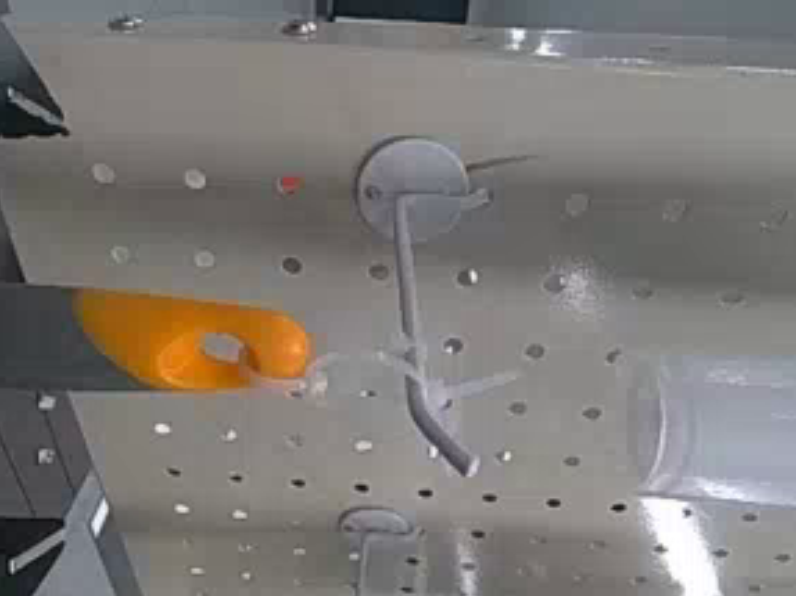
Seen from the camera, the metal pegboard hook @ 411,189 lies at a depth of 0.178 m.
